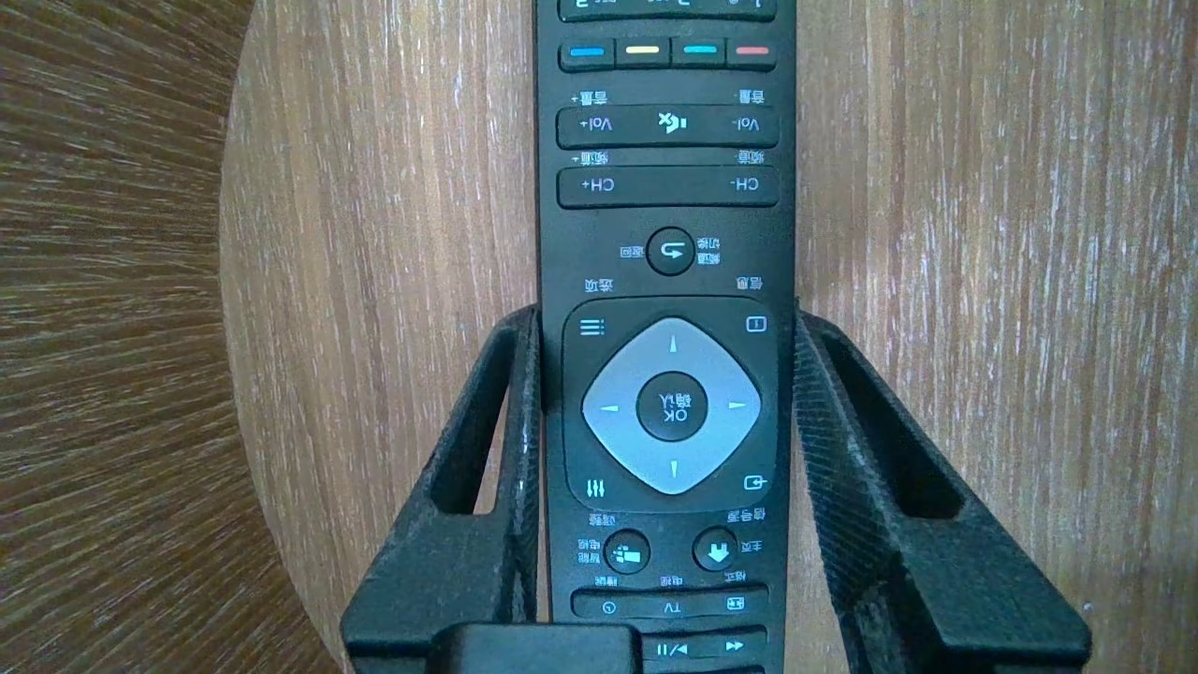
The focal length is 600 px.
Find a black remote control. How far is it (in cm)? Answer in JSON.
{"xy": [663, 71], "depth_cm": 10.6}
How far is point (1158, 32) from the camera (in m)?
0.123
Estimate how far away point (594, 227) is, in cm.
10.9
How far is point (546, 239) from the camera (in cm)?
11.0
